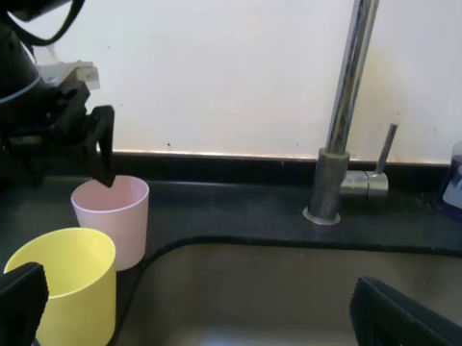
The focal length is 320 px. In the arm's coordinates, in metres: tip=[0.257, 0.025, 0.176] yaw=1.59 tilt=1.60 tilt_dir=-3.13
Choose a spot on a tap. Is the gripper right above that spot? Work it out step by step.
Tap: at (338, 182)
Where the gripper would land: below the picture
Offset right in the picture ≈ 0.170 m
Offset up in the picture ≈ 0.286 m
Picture right, in the arm's axes = (cos(yaw), sin(yaw)) = (cos(1.59), sin(1.59)) = (-0.019, 1.000)
Picture up, in the arm's axes = (-sin(yaw), cos(yaw)) = (-1.000, -0.019)
Move = offset right × picture right + offset up × picture up = 0.170 × (-0.019, 1.000) + 0.286 × (-1.000, -0.019) = (-0.289, 0.165) m
Target = tip + move = (0.257, 0.025) + (-0.289, 0.165) = (-0.032, 0.190) m
Length of the move = √((-0.289)² + 0.165²) = 0.333 m
Lined up (within 0.02 m)? 0.333 ≥ 0.02, so no
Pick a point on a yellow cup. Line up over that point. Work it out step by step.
Yellow cup: at (72, 251)
Where the gripper would land: below the picture
Offset right in the picture ≈ -0.112 m
Offset up in the picture ≈ 0.136 m
Picture right, in the arm's axes = (cos(yaw), sin(yaw)) = (cos(1.59), sin(1.59)) = (-0.019, 1.000)
Picture up, in the arm's axes = (-sin(yaw), cos(yaw)) = (-1.000, -0.019)
Move = offset right × picture right + offset up × picture up = -0.112 × (-0.019, 1.000) + 0.136 × (-1.000, -0.019) = (-0.134, -0.115) m
Target = tip + move = (0.257, 0.025) + (-0.134, -0.115) = (0.123, -0.090) m
Length of the move = √((-0.134)² + (-0.115)²) = 0.177 m
Lined up to begin with (within 0.02 m)? 0.177 ≥ 0.02, so no
